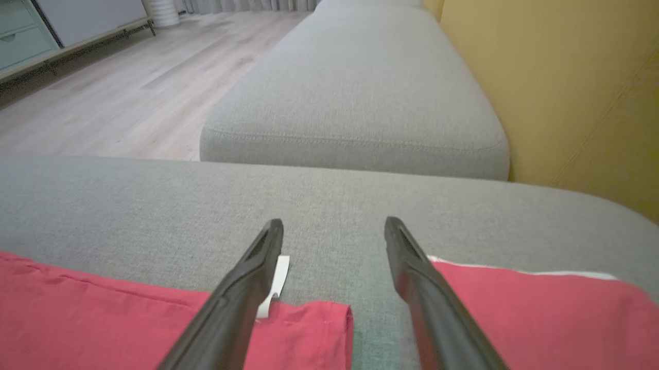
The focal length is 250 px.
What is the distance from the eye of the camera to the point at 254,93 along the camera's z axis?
0.479m

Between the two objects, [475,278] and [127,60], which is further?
[127,60]

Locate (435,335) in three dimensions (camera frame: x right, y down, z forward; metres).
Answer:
(0.027, 0.033, 0.064)

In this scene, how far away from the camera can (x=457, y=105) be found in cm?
44.2

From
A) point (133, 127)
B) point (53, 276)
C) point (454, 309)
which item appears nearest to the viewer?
point (454, 309)

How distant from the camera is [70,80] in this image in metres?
1.607

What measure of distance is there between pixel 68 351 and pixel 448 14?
4.331 feet

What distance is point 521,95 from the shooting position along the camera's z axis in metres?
0.427

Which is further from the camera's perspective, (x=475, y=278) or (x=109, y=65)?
(x=109, y=65)

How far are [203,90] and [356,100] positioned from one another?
4.172ft

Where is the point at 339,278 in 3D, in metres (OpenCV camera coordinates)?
(0.007, 0.055, 0.187)

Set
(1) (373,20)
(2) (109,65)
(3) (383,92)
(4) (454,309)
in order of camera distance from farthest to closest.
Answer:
(2) (109,65)
(1) (373,20)
(3) (383,92)
(4) (454,309)

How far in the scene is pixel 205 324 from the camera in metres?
0.063

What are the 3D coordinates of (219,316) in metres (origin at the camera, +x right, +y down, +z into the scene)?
(-0.029, 0.029, 0.065)

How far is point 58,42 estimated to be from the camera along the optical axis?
60.80 inches

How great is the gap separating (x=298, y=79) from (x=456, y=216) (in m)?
0.406

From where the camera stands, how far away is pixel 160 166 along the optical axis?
1.060 ft

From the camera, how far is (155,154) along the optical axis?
0.966m

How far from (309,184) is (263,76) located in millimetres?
371

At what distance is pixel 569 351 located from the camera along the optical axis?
0.120 metres

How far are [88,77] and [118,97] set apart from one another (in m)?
0.587

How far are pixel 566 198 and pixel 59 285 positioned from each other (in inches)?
18.85

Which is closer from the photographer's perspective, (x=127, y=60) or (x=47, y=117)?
(x=47, y=117)
